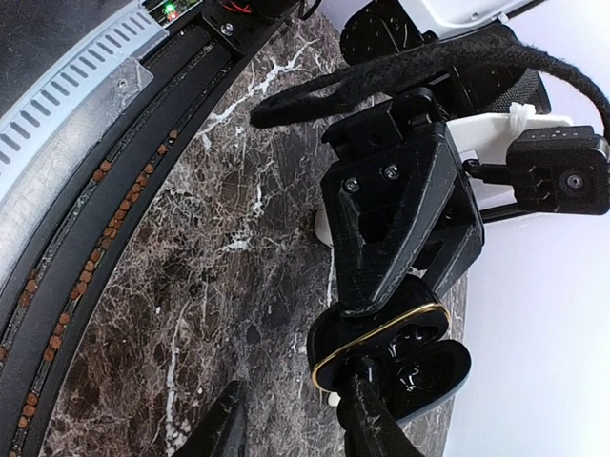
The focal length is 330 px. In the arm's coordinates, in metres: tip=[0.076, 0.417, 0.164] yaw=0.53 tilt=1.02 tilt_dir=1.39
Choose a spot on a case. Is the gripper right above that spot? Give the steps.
Case: pixel (382, 337)
Spot straight below the gripper: (134, 345)
Offset right in the picture ~ 0.020 m
Offset up in the picture ~ 0.017 m
Picture right, in the arm's axes = (cos(yaw), sin(yaw)) = (cos(0.53), sin(0.53)) = (0.863, 0.506)
Picture up, in the arm's axes = (-sin(yaw), cos(yaw)) = (-0.506, 0.863)
Move = offset right * picture right + offset up * picture up = 0.020 * (0.863, 0.506) + 0.017 * (-0.506, 0.863) = (0.009, 0.025) m
Goal = tip + move = (0.076, 0.417) + (0.009, 0.025) = (0.085, 0.442) m
Length of the move = sqrt(0.009**2 + 0.025**2) = 0.027 m
Lined up (within 0.02 m)? 0.027 >= 0.02, so no
